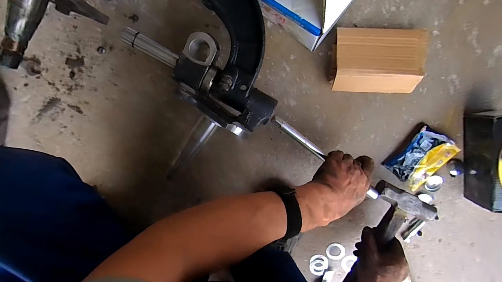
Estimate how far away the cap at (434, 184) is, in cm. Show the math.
Opposite edges: (424, 183), (442, 183)
Real size ≈ 3.8 cm
Size in the image = 442 - 424 = 18 px
Focal length ≈ 220 px
Depth = focal length × real size / size in the image = 220 × 3.8 / 18 = 46.4 cm
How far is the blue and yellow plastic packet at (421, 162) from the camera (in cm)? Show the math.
Opposite edges: (398, 179), (446, 135)
Real size ≈ 13.1 cm
Size in the image = √((446 - 398)² + (179 - 135)²) = 65 px
Depth = focal length × real size / size in the image = 220 × 13.1 / 65 = 44.3 cm
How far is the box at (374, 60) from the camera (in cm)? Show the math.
Opposite edges: (335, 59), (426, 59)
Real size ≈ 16.9 cm
Size in the image = 426 - 335 = 91 px
Depth = focal length × real size / size in the image = 220 × 16.9 / 91 = 40.9 cm
